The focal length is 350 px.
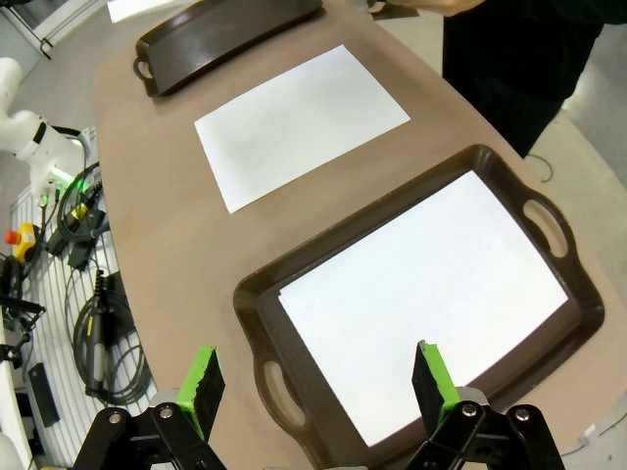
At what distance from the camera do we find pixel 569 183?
121.9 cm

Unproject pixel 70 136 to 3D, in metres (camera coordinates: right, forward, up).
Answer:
(-0.669, 0.770, 0.296)

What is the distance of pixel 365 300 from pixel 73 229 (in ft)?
2.38

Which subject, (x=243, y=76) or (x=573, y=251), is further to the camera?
(x=243, y=76)

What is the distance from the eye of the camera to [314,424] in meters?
0.37

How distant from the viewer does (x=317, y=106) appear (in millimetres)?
528

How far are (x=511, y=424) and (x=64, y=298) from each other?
2.957 ft

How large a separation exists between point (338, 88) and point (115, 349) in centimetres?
64.6

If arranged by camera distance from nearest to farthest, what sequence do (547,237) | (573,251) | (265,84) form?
(573,251), (547,237), (265,84)

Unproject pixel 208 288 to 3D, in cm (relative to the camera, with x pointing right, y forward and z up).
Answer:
(-14.5, 46.3, -5.9)

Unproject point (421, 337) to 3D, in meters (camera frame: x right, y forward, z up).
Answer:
(0.121, 0.381, -0.105)

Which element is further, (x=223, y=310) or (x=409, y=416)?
(x=223, y=310)

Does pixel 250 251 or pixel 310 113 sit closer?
pixel 250 251

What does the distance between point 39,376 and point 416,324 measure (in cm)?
84.5

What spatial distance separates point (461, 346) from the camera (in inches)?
14.47

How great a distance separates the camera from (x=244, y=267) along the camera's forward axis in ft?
1.51

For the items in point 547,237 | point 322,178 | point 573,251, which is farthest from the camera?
point 322,178

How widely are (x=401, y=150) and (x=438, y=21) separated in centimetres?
178.1

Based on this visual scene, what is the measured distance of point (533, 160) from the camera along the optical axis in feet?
4.23

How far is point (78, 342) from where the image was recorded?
63.3cm

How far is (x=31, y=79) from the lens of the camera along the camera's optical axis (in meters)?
2.80

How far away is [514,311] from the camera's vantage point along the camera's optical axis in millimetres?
366

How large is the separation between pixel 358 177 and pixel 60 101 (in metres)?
3.23
